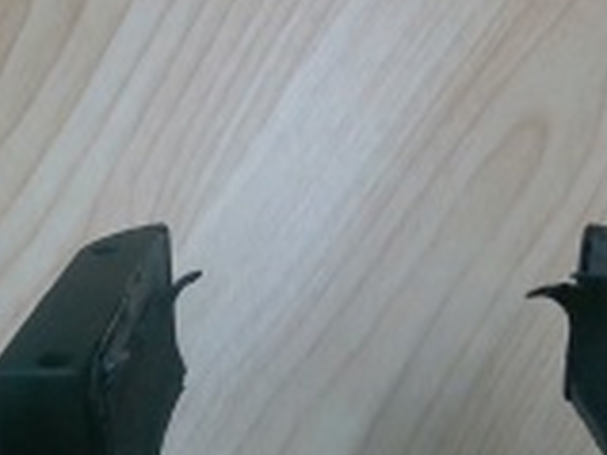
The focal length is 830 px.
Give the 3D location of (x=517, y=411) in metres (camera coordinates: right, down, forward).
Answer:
(0.035, 0.030, 0.134)

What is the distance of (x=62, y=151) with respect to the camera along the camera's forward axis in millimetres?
174

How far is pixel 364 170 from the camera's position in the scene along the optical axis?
0.523ft

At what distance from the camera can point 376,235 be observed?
0.501 feet

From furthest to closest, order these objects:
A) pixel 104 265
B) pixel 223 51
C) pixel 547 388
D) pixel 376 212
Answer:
pixel 223 51 > pixel 376 212 > pixel 547 388 > pixel 104 265

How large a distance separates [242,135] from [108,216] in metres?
0.031

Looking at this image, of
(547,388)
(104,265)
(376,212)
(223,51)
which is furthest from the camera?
(223,51)

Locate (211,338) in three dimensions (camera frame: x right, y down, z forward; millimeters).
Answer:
(-16, 20, 149)

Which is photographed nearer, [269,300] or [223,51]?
[269,300]

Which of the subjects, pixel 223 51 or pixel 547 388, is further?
pixel 223 51

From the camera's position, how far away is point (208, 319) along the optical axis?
15.1 centimetres

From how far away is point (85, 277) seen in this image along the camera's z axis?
0.094m

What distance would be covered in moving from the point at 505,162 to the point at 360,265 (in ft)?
0.110

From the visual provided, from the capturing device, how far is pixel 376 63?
0.559ft

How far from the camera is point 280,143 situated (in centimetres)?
16.5

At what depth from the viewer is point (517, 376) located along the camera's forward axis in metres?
0.137

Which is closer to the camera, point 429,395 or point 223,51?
point 429,395

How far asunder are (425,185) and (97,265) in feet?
0.250

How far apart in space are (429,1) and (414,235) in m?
0.054

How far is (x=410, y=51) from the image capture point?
17.0 cm

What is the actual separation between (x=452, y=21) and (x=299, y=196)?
49 millimetres

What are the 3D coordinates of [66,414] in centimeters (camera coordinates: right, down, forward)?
(-2.2, 1.7, 7.6)

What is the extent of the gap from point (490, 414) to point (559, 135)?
0.055 meters
